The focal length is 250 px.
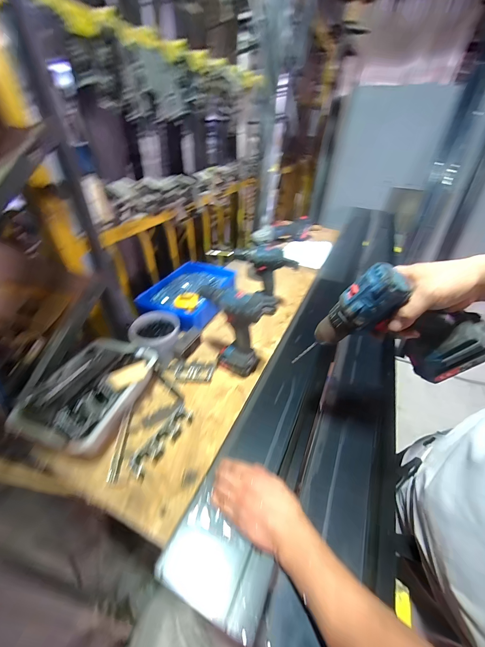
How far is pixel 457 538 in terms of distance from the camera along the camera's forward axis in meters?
0.265

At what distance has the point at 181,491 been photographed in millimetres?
438

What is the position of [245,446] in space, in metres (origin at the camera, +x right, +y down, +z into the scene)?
(0.007, 0.254, 0.522)

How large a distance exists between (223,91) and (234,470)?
1.336 meters

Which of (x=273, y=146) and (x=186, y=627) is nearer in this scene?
(x=186, y=627)

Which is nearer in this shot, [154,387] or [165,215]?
[154,387]

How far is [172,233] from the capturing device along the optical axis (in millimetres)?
1042

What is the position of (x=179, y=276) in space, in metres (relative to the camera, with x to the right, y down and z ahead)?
(-0.226, -0.171, 0.908)

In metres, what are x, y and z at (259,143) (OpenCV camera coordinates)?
(0.088, -0.918, 1.287)

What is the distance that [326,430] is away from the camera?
1.790ft

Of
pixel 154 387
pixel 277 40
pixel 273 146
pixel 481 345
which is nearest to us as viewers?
pixel 481 345

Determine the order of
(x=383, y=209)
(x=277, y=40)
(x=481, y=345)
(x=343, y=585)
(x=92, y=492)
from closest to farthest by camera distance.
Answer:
1. (x=343, y=585)
2. (x=481, y=345)
3. (x=92, y=492)
4. (x=277, y=40)
5. (x=383, y=209)

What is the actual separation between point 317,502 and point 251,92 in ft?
5.218

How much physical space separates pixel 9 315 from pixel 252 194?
178.8cm

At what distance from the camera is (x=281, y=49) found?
0.999 meters

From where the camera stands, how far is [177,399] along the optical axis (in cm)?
56.4

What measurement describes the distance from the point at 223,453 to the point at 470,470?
377mm

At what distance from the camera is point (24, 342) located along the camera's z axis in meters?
0.516

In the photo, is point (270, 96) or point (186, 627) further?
point (270, 96)

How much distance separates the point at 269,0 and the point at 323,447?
1.386m

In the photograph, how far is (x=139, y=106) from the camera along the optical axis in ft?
2.095

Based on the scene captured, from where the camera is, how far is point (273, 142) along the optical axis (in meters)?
1.259

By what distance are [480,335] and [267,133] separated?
4.190ft
